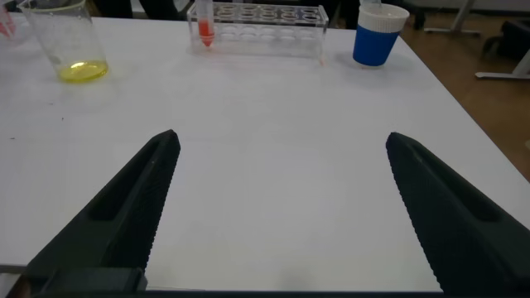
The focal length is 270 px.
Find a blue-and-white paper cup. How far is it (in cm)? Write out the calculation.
Location: (382, 20)
Edge pixels: (357, 32), (396, 37)
Size in pixels = √((396 − 357)² + (37 − 32)²) = 39 px
Actual size ≈ 6.3 cm
Distance from the camera = focal length × actual size ÷ size in pixels = 270 × 6.3 ÷ 39 = 43.6 cm
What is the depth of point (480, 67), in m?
2.121
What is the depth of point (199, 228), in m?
0.246
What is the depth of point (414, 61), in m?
0.506
